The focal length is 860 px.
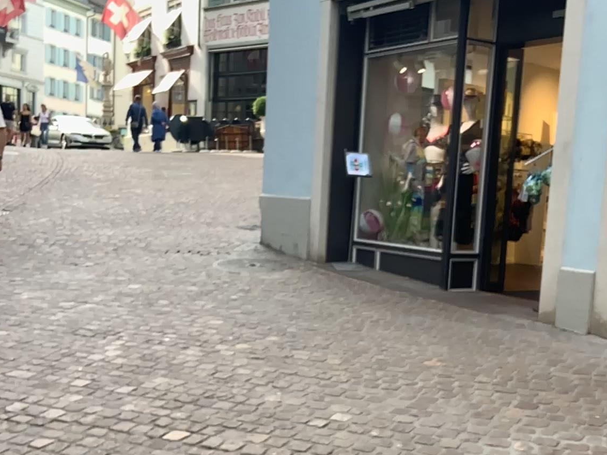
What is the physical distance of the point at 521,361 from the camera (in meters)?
4.63

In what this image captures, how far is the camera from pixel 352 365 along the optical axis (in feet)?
15.0

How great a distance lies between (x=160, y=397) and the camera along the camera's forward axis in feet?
13.4

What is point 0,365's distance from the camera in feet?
15.4

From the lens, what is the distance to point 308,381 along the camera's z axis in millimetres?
4297
